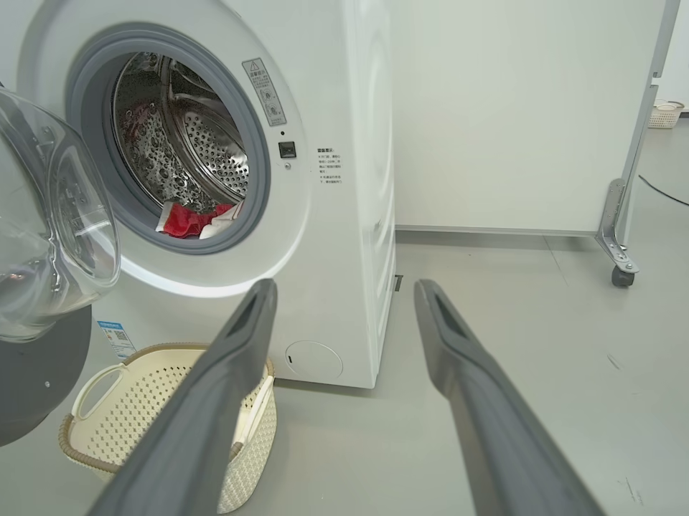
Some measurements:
### Between the spot at <486, 188> and the spot at <285, 411>, what's closest to the camera?
spot at <285, 411>

### Where along the depth axis is the spot at <633, 104>, counting from the camera? Report lengths in centimetres. Digits only.
84.3

### Hey, which is nearer the camera, the spot at <19, 79> or the spot at <86, 273>?
spot at <86, 273>

